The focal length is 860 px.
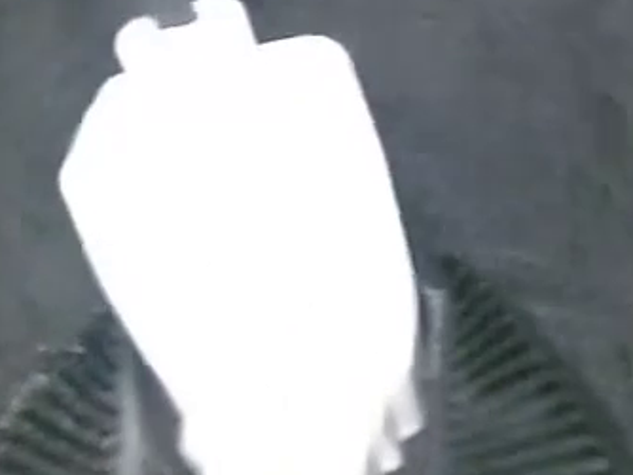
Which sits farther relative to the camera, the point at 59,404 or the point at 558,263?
the point at 558,263

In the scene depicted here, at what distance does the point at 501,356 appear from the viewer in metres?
0.104

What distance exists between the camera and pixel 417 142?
11.3cm

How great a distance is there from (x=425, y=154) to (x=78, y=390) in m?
0.052

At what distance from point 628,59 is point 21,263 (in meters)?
0.085

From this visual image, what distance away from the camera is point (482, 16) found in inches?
4.11

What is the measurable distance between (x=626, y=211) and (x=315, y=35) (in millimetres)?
50

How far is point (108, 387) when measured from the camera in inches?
4.00

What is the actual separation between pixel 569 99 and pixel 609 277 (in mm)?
29

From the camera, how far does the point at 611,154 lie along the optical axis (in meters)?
0.115

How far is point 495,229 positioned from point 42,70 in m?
0.064

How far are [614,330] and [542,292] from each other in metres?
0.013

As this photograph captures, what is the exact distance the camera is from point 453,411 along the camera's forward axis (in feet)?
0.318

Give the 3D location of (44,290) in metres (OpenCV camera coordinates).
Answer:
(-0.038, 0.007, 0.122)

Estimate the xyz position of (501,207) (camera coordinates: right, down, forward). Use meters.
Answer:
(0.025, -0.004, 0.118)

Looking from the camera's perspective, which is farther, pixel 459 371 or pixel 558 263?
pixel 558 263

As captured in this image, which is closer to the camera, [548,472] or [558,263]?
[548,472]

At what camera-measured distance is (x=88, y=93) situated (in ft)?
0.353

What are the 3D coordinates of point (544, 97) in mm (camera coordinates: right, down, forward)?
(29, -18, 110)

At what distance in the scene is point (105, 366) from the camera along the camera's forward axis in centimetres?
10.4

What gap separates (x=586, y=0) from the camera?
10.4cm
